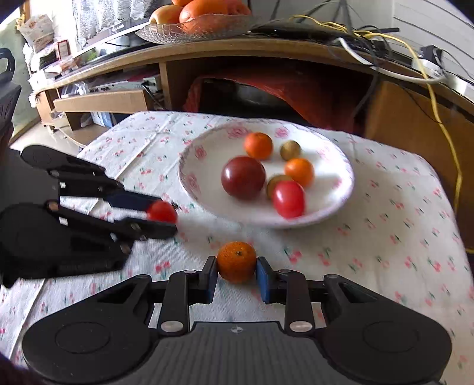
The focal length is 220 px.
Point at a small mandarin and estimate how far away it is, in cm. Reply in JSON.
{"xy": [236, 262], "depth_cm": 13.5}
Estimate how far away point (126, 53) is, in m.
0.48
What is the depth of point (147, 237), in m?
0.15
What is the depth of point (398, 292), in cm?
14.0
